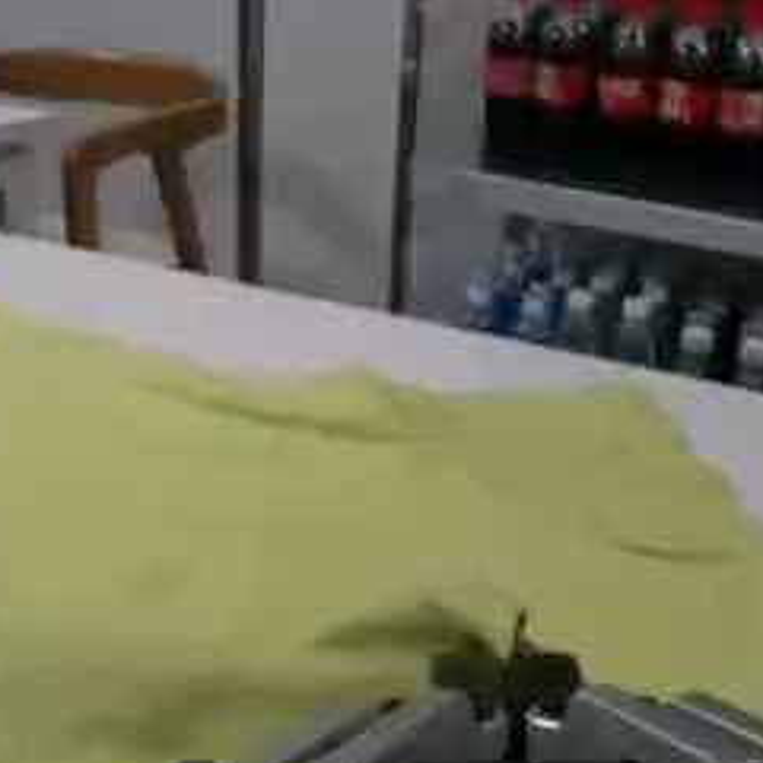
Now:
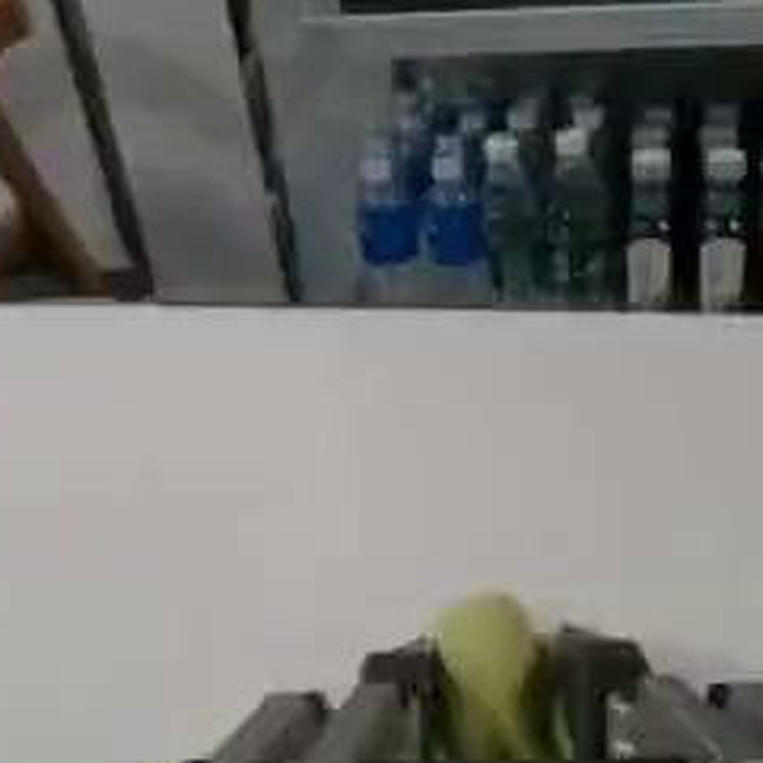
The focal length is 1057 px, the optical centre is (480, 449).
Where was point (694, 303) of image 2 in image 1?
hidden
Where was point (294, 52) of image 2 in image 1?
[437, 192]
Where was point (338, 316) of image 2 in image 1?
[460, 332]
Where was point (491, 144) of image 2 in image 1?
[573, 296]
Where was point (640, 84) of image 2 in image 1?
[702, 281]
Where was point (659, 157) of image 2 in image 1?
[705, 335]
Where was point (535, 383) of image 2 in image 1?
[570, 383]
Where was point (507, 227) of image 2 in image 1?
hidden
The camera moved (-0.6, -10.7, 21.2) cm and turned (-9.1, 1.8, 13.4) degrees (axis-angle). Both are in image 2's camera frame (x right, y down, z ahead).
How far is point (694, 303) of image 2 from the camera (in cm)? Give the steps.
Match in image 1: hidden, so can't triangulate
Estimated depth ≈ 112.2 cm
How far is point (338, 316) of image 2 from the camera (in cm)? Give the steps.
Match in image 1: (460, 332)
Lens distortion: small
With the camera's turn undone = (460, 332) rotated by (9.1, -1.8, -13.4) degrees = (378, 171)
Shift in y = 171 - 316 = -145 px
Pixels from centre = 171 - 449 = -278 px
Depth = (focal length × move down - pixels from centre × move ahead) / shift = (1057 × (-10.7) - (-278) × 21.2) / (-145) = (-11309.9 - (-5893.6)) / (-145) = -5416.3 / (-145) = 37.4 cm
